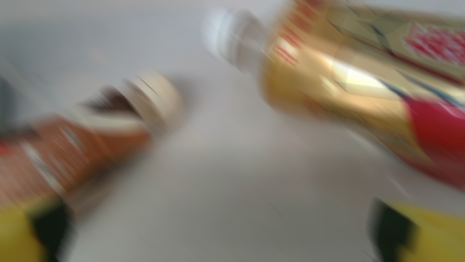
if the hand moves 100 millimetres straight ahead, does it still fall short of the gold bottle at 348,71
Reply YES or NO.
NO
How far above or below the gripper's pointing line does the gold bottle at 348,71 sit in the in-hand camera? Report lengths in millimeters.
25 up
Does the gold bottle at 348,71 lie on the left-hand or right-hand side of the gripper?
right
